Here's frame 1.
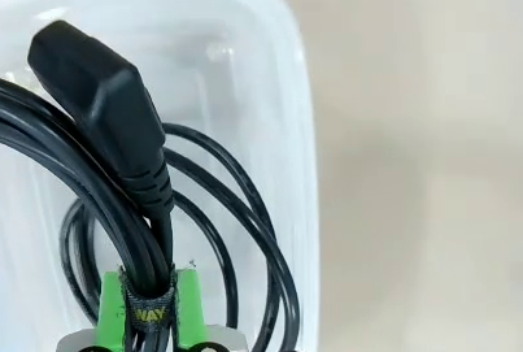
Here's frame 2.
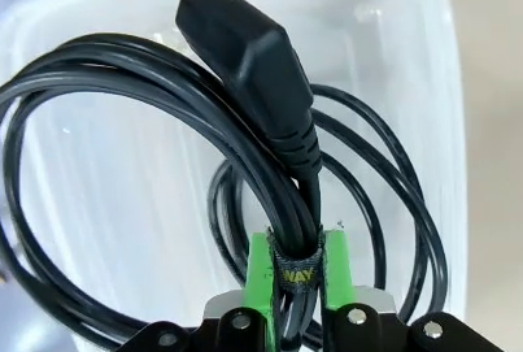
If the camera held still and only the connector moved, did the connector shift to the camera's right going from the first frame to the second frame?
yes

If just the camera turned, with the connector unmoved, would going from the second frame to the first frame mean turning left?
no

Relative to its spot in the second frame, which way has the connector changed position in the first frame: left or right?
left

